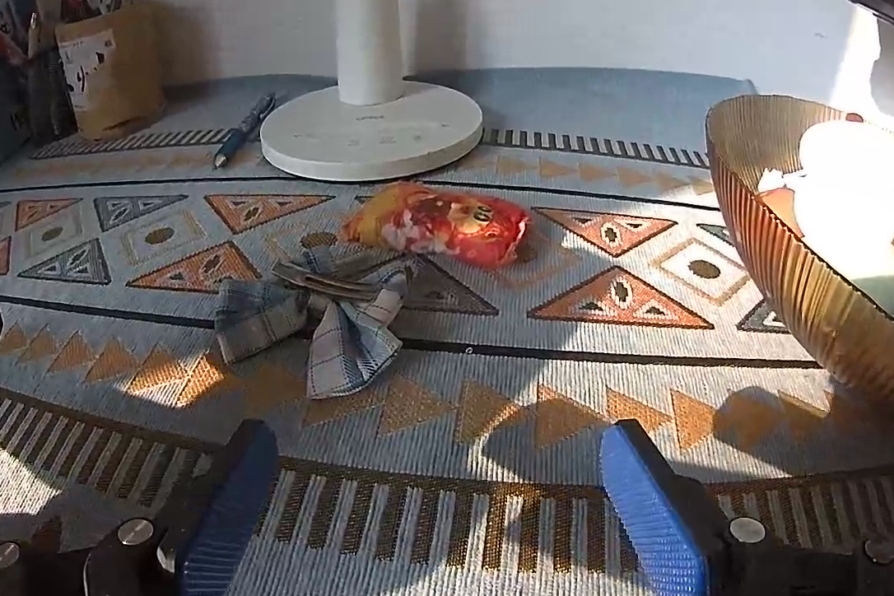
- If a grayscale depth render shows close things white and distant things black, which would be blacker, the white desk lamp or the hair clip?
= the white desk lamp
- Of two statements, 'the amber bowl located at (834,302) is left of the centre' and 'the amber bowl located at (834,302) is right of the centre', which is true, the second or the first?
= the second
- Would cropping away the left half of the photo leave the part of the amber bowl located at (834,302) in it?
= yes
